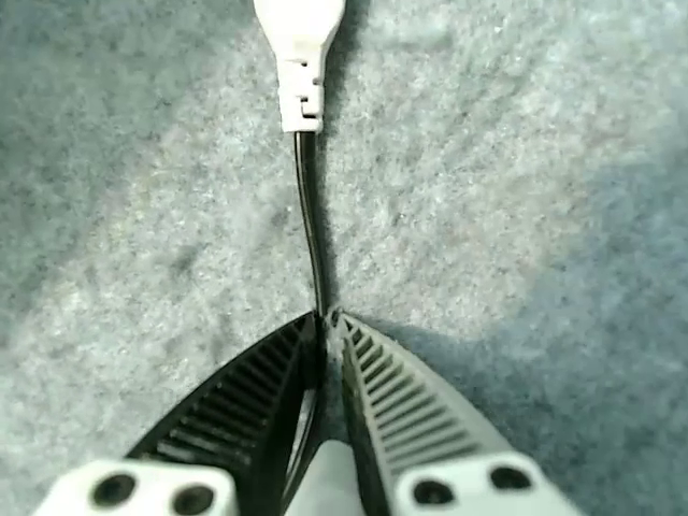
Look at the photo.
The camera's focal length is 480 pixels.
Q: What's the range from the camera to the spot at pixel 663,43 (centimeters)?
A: It's 11.2 cm away.
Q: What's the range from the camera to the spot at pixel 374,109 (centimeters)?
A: It's 12.0 cm away.
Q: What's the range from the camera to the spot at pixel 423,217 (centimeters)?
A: It's 12.2 cm away.
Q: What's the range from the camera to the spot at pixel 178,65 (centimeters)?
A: It's 12.2 cm away.
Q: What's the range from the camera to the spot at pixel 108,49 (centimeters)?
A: It's 12.3 cm away.
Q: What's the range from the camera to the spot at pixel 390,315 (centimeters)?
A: It's 12.6 cm away.
